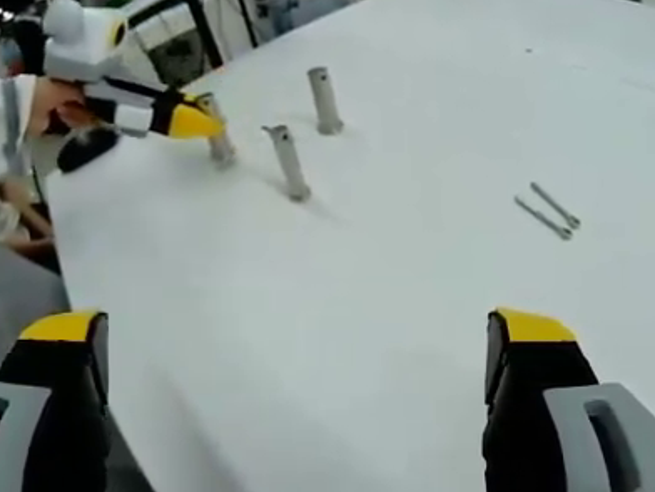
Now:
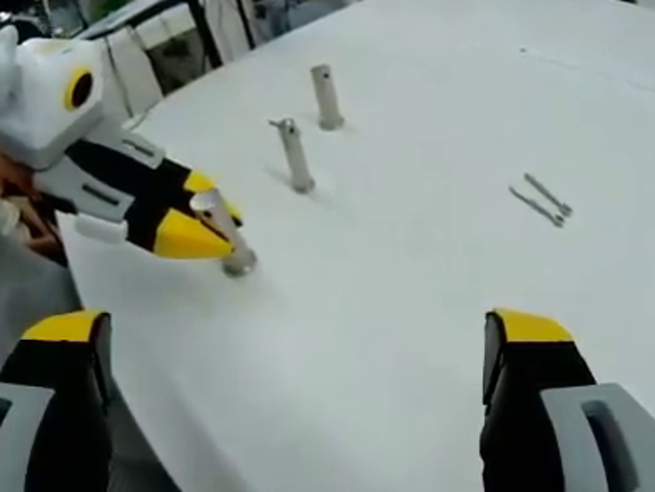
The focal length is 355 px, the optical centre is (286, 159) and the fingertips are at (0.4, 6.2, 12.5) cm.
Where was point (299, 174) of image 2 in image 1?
[295, 182]
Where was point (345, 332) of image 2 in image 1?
[340, 346]
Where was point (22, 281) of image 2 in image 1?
[16, 287]
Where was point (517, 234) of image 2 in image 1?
[520, 245]
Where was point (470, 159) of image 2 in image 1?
[473, 166]
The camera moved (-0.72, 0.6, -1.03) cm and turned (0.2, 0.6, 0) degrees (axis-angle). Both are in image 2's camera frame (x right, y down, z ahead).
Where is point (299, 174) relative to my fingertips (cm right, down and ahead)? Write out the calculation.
Same point in image 1: (295, 182)
Lens distortion: small
Without the rotation = (295, 182) rotated by (-0.2, -0.6, 0) degrees = (291, 183)
Shift in y = 183 - 174 = 9 px, too small to triangulate
Depth by eye ≈ 28.7 cm
Right of the camera = (x - centre x) × depth / focal length = (299 - 286) × 28.7 / 355 = 1.1 cm
Down from the camera = (y - centre y) × depth / focal length = (174 - 159) × 28.7 / 355 = 1.2 cm
Offset = (right, down, depth) - fingertips = (1.1, 1.2, 28.7) - (0.4, 6.2, 12.5) = (0.7, -5.0, 16.2) cm
Is that point where the fingertips would close? no
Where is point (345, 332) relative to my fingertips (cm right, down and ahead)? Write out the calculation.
Same point in image 1: (340, 346)
Lens distortion: too large to triangulate
Depth by eye ≈ 18.3 cm
Right of the camera ≈ 3.3 cm
Down from the camera ≈ 9.8 cm
Offset = (right, down, depth) - fingertips = (3.3, 9.8, 18.3) - (0.4, 6.2, 12.5) = (2.9, 3.6, 5.8) cm
Is that point where the fingertips would close? no
